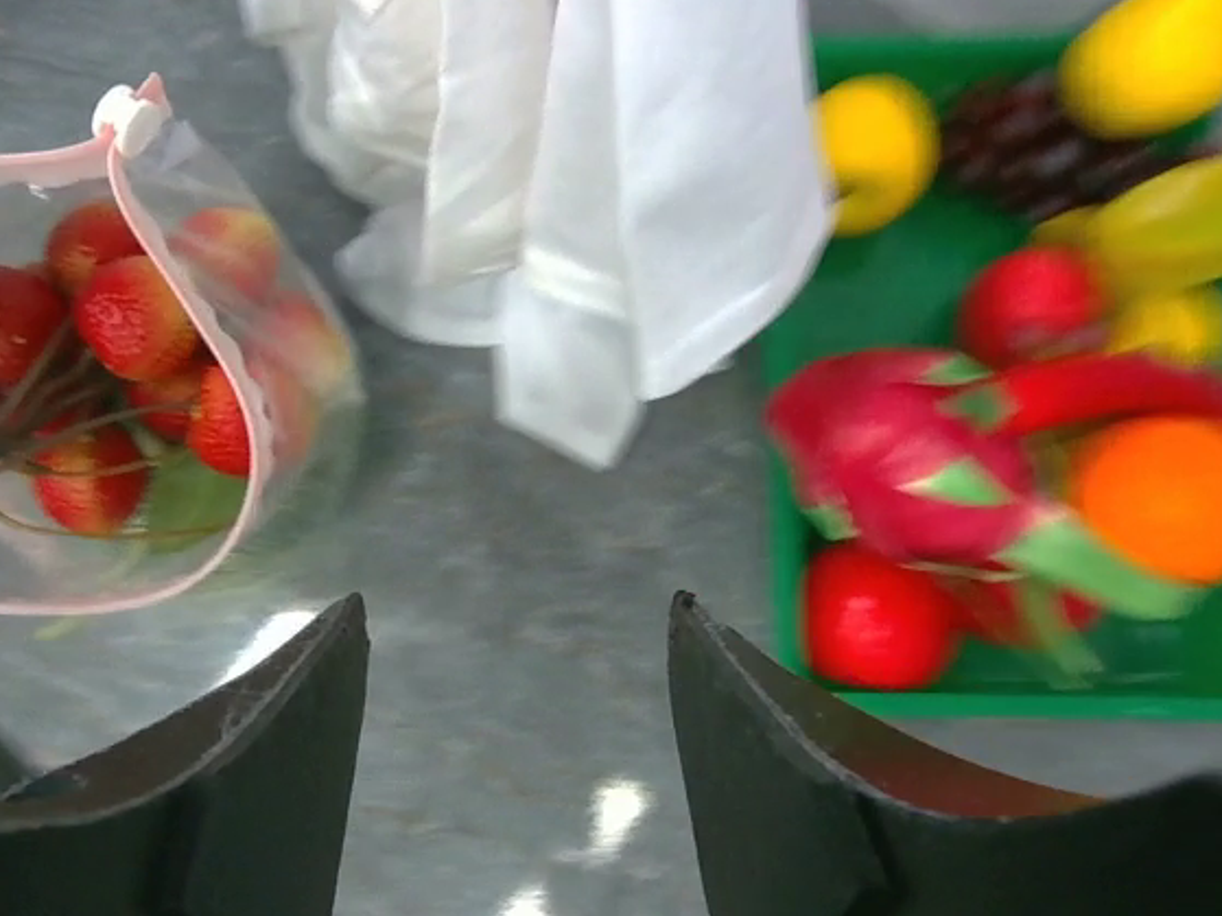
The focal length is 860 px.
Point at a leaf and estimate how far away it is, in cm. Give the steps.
Location: (191, 495)
Endpoints: (181, 548), (204, 466)
Apparent size = √((204 - 181)² + (548 - 466)²) = 85 px
Physical size ≈ 2.8 cm
Distance from the camera = focal length · physical size / apparent size = 860 · 2.8 / 85 = 28.3 cm
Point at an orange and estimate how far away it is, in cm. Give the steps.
Location: (1153, 477)
Endpoints: (1150, 418), (1150, 571)
Apparent size = 571 - 418 = 153 px
Physical size ≈ 6.5 cm
Distance from the camera = focal length · physical size / apparent size = 860 · 6.5 / 153 = 36.5 cm
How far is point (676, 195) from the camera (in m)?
0.20
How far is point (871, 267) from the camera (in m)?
0.51
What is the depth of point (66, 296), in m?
0.26
